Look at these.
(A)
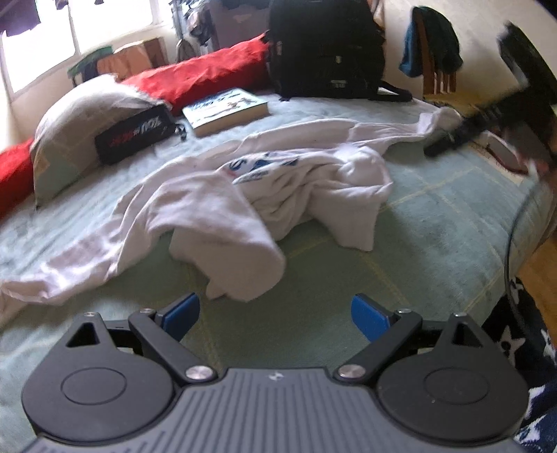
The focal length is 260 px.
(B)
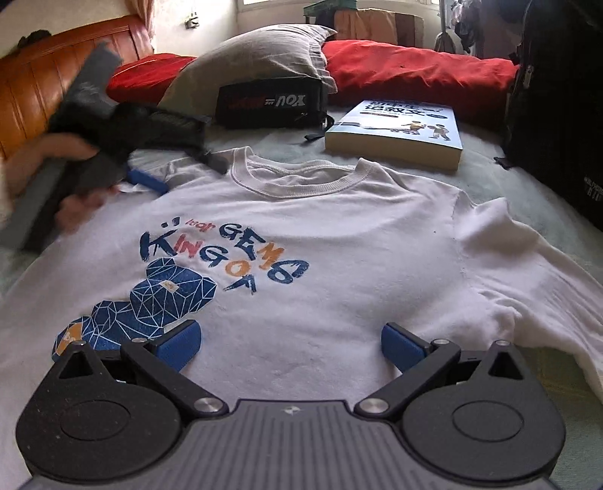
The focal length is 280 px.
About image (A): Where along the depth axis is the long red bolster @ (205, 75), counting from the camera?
28.8 inches
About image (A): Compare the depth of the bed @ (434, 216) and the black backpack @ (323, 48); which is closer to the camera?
the bed
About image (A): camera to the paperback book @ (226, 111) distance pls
22.2 inches
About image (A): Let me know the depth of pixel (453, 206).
10.9 inches
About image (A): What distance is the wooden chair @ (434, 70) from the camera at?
37.3 inches
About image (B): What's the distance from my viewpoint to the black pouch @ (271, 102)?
17.3 inches
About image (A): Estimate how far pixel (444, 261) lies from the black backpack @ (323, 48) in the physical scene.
25.9 inches
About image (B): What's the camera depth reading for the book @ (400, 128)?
13.7 inches
